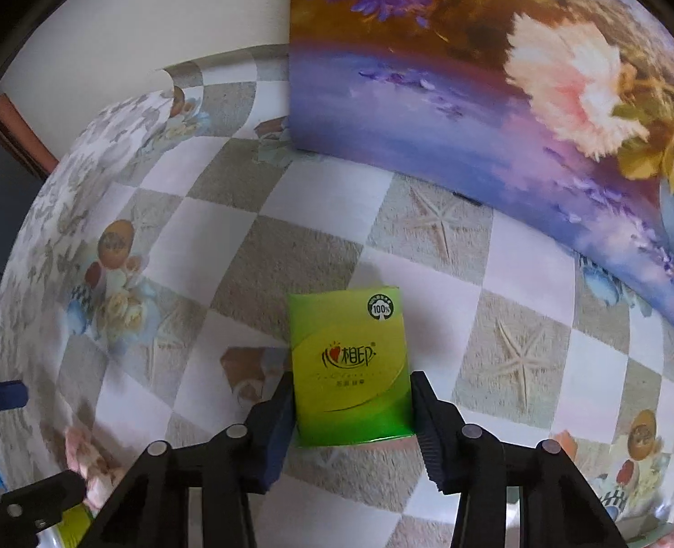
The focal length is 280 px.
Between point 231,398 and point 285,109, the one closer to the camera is point 231,398.
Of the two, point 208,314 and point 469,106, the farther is point 208,314.
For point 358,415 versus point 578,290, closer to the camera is point 358,415.
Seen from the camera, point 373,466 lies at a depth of 105 mm.
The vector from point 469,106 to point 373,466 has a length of 182 mm.
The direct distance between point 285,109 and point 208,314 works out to 166 mm.
